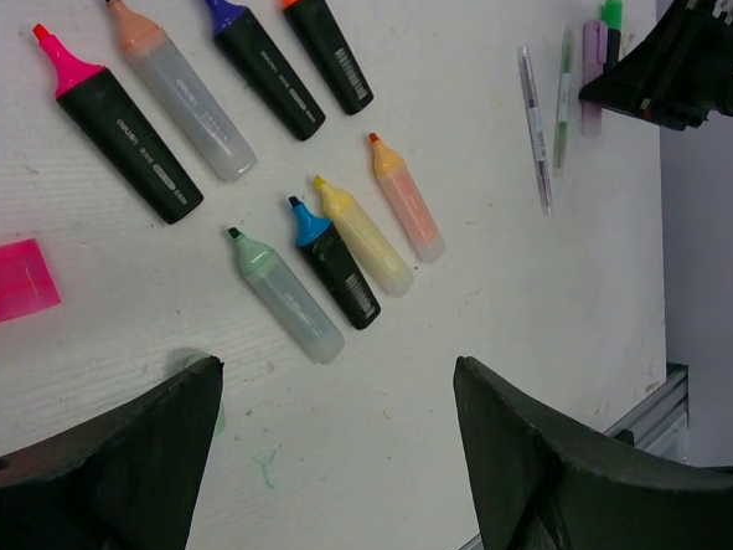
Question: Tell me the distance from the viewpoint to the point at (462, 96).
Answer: around 38.8 cm

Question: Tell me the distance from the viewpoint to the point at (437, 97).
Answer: around 37.1 cm

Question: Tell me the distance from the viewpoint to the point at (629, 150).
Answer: around 57.6 cm

